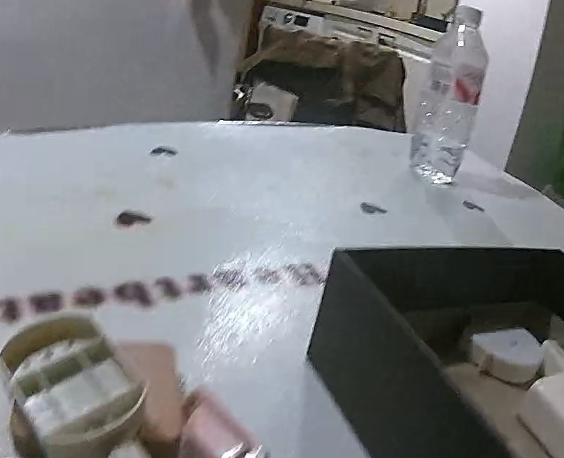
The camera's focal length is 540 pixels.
Depth of the spot at (266, 329) from the viewer? Answer: Its depth is about 30 cm.
Depth of the spot at (282, 23) from the viewer? Answer: Its depth is about 291 cm.
Depth of the spot at (356, 100) from the viewer? Answer: Its depth is about 133 cm.
Depth of the spot at (120, 57) from the viewer? Answer: Its depth is about 110 cm.
Depth of the spot at (19, 294) from the viewer? Answer: Its depth is about 29 cm.
Depth of the spot at (223, 90) from the viewer? Answer: Its depth is about 126 cm.
